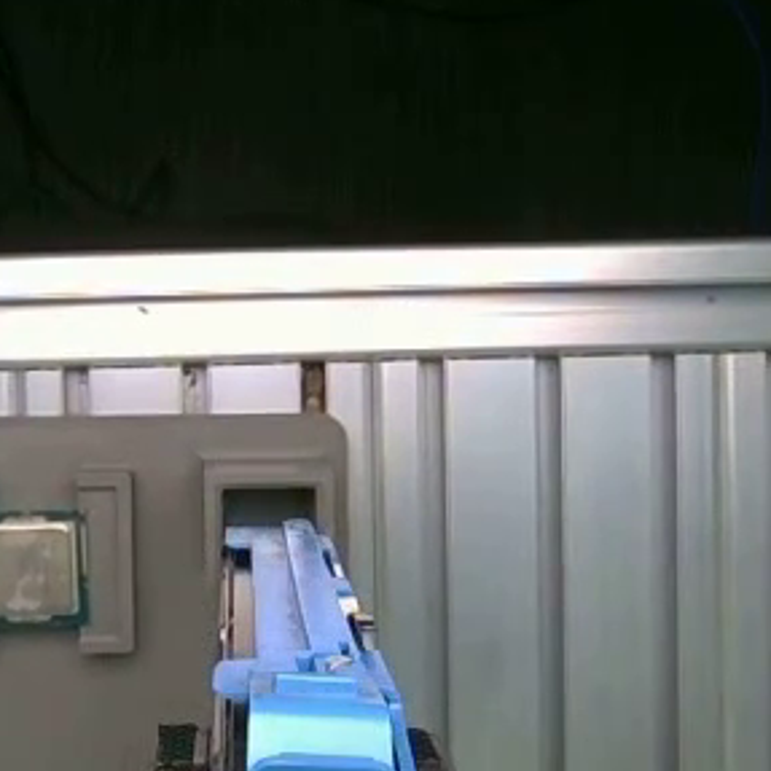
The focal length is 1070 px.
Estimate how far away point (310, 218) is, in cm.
120.8
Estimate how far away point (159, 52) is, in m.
1.197
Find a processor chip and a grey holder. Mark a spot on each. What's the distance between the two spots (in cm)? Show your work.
Processor chip: pixel (33, 570), depth ≈ 34.0 cm
Grey holder: pixel (141, 471), depth ≈ 35.0 cm
Offset across the image ≈ 4.6 cm
Depth offset = 35.0 - 34.0 = 1.0 cm
Straight-line distance = √(offset across the image² + depth offset²) = √(4.6² + 1.0²) = 4.7 cm
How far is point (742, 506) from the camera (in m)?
0.366
